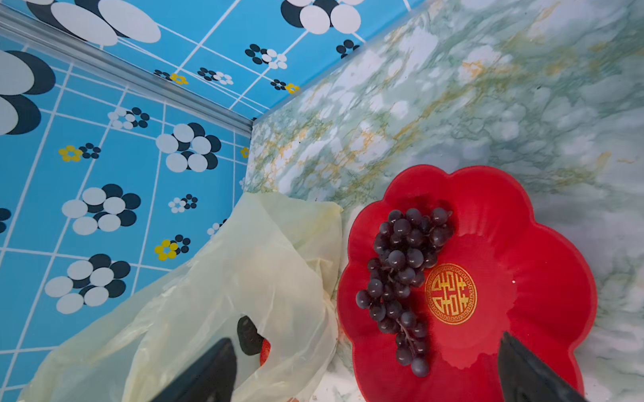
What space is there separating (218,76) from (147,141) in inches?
8.91

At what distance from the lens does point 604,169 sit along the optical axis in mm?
192

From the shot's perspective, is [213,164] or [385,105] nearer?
[385,105]

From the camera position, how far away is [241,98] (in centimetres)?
76.3

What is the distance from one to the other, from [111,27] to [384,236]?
0.671 m

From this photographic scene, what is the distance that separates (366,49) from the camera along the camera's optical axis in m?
0.480

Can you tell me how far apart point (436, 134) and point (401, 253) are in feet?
0.530

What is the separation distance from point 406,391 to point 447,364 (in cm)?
5.0

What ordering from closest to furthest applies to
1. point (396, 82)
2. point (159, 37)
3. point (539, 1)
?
point (539, 1) < point (396, 82) < point (159, 37)

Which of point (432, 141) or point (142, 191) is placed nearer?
point (432, 141)

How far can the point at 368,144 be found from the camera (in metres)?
0.425

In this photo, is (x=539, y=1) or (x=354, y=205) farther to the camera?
(x=354, y=205)

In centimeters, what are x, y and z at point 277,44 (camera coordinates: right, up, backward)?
(-8.5, 30.3, -56.9)

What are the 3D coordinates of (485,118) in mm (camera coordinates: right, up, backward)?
(190, 91, -282)

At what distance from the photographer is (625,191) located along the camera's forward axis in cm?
18.0

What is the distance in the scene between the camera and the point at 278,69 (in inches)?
25.06

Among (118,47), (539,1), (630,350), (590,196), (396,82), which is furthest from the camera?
(118,47)

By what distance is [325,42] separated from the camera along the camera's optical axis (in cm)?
54.2

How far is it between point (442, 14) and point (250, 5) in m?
0.336

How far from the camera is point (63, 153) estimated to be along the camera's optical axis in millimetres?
633

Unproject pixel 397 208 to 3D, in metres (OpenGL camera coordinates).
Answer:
(0.093, -0.009, -0.309)

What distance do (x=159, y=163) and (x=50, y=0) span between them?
31.1cm

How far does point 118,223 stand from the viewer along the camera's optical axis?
66.9 centimetres
